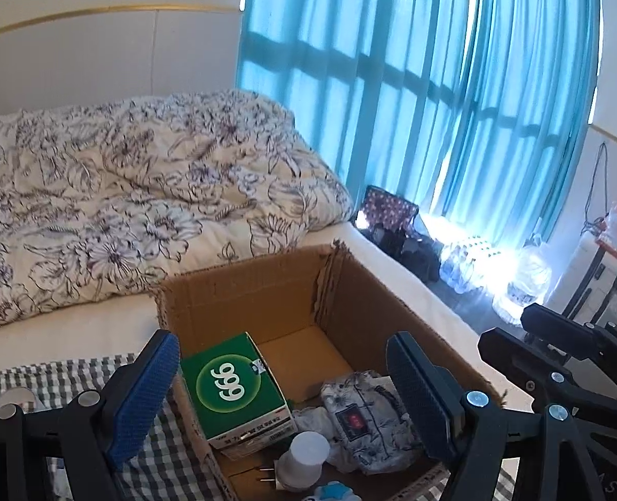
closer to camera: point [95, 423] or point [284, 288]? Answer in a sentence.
It looks like point [95, 423] is nearer.
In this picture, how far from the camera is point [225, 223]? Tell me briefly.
About 53.8 cm from the camera.
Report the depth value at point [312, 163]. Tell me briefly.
Maybe 69.3 cm.
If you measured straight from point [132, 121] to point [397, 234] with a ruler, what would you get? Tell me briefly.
Estimated: 146.5 cm.
